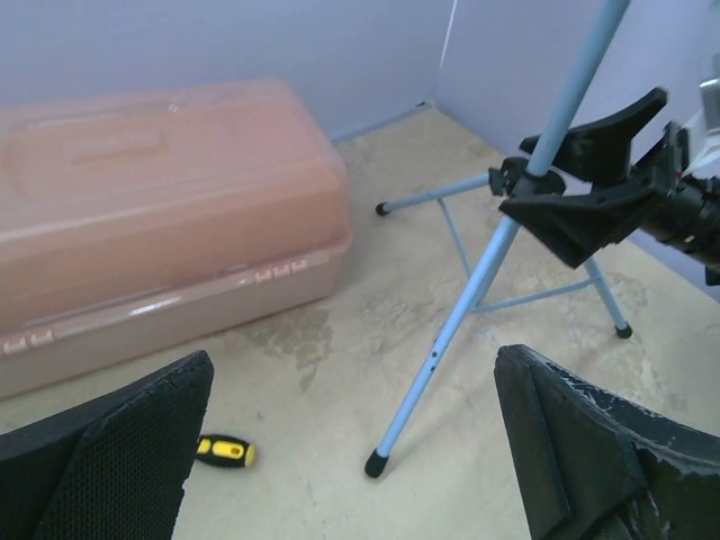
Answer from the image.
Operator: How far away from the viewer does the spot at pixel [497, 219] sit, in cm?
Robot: 76.8 cm
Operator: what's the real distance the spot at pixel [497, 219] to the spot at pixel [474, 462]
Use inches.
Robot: 15.7 in
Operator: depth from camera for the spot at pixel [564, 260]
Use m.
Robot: 0.391 m
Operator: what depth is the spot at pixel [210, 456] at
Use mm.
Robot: 465 mm
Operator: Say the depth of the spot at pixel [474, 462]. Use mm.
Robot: 510 mm
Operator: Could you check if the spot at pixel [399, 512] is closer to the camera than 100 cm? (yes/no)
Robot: yes
